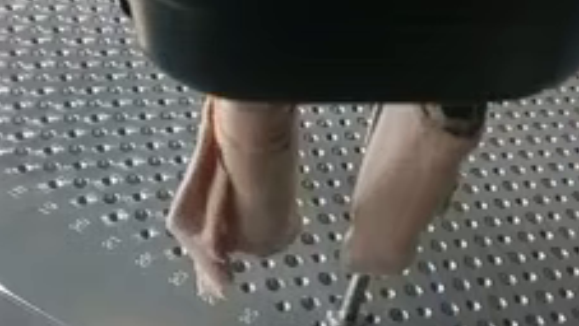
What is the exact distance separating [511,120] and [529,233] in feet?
0.374

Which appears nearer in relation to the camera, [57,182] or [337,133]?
[57,182]

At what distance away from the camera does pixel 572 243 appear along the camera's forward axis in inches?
17.56

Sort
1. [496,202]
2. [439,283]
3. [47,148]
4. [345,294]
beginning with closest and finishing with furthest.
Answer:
[345,294], [439,283], [47,148], [496,202]

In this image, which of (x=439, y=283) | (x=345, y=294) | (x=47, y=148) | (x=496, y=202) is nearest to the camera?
(x=345, y=294)

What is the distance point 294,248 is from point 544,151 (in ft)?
0.676

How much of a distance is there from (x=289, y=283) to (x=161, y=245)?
0.220 feet

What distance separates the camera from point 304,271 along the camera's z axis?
392 mm

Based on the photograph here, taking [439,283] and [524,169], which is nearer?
[439,283]

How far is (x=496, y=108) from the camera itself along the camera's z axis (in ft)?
1.788

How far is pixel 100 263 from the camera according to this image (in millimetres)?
373

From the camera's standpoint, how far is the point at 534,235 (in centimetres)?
44.4

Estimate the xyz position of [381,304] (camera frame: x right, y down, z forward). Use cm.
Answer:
(4.6, 7.0, 38.3)

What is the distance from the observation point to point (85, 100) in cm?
47.1

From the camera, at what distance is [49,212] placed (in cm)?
39.3

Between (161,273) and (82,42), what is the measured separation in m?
0.213

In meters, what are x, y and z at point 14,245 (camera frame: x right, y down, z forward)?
(-0.132, 0.040, 0.372)

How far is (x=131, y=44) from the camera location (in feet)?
1.726

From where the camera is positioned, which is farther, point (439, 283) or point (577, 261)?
point (577, 261)

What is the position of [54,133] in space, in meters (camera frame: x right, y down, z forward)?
(-0.134, -0.017, 0.443)

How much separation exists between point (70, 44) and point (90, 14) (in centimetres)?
4.4

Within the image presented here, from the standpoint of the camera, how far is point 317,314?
0.372 metres

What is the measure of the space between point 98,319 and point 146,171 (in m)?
0.106
